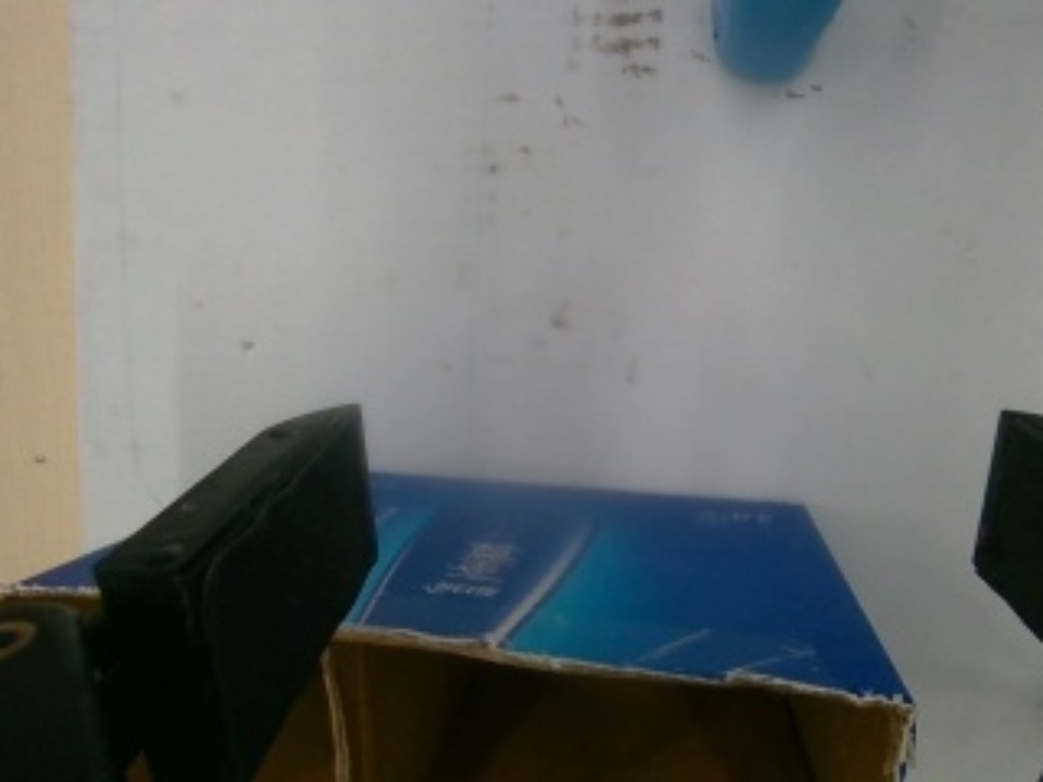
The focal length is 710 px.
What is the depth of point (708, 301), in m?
0.32
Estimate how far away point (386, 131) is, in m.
0.32
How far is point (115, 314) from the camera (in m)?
0.35
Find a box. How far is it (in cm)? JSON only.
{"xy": [594, 633], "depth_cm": 19.2}
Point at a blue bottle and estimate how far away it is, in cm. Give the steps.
Pixel: (764, 47)
Endpoints: (715, 40), (816, 40)
Apparent span = 816 - 715 = 101 px
Physical span: about 4.1 cm
Depth = focal length * physical span / apparent span = 710 * 4.1 / 101 = 28.8 cm
